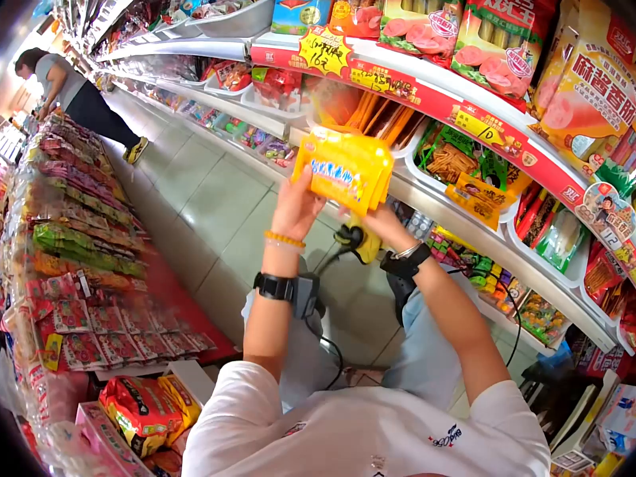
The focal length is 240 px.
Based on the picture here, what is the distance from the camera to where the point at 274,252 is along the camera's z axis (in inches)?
14.02

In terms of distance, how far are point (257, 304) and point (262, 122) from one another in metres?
0.515

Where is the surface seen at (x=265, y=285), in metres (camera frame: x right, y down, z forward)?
(-0.079, 0.071, 0.359)

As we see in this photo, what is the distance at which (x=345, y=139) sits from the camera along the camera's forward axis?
0.314m

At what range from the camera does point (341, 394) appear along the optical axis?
0.386m

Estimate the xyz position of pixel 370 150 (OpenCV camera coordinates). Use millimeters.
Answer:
(66, -113, 294)

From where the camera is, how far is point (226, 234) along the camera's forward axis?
1.106 m

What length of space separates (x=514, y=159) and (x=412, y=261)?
216 mm

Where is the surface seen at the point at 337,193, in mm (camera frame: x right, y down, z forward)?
(28, -63, 334)

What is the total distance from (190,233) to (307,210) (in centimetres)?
94.4

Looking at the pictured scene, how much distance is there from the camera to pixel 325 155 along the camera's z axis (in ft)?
1.090

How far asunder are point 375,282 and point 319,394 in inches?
20.88

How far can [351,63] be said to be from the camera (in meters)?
0.265

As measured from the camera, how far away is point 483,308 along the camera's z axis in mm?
659

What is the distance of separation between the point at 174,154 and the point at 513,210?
5.386 feet

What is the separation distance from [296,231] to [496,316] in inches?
29.07

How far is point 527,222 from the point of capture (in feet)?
1.160

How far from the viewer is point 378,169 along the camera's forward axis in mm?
289
